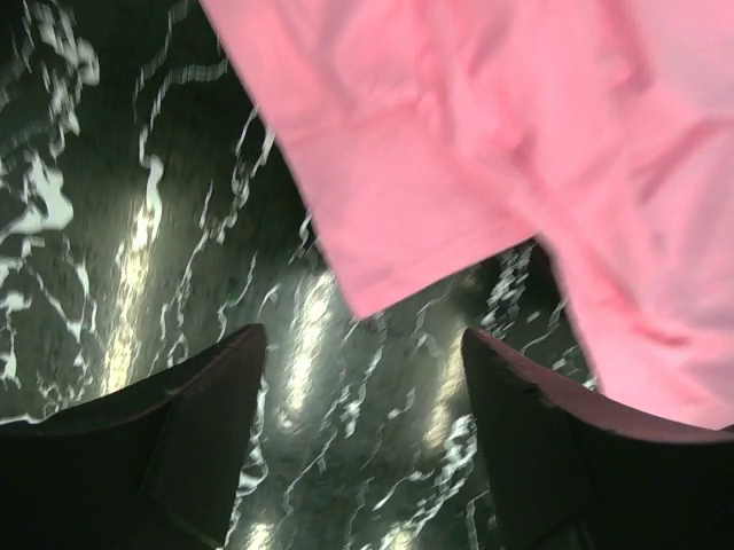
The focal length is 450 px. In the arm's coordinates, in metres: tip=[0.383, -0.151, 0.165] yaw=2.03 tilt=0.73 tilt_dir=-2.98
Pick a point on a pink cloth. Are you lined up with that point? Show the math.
Pink cloth: at (452, 131)
Spot straight below the gripper: (308, 270)
Gap right in the image: about 0.092 m
Gap up in the image: about 0.089 m
Image right, in the arm's axes = (cos(yaw), sin(yaw)) = (cos(2.03), sin(2.03)) = (-0.443, 0.896)
Image up, in the arm's axes = (-sin(yaw), cos(yaw)) = (-0.896, -0.443)
Move = gap right * image right + gap up * image up = 0.092 * (-0.443, 0.896) + 0.089 * (-0.896, -0.443) = (-0.120, 0.043) m
New position = tip + move = (0.383, -0.151) + (-0.120, 0.043) = (0.263, -0.108) m
Length of the move = sqrt((-0.120)^2 + 0.043^2) = 0.127 m
Lined up (within 0.02 m)? 0.127 >= 0.02, so no
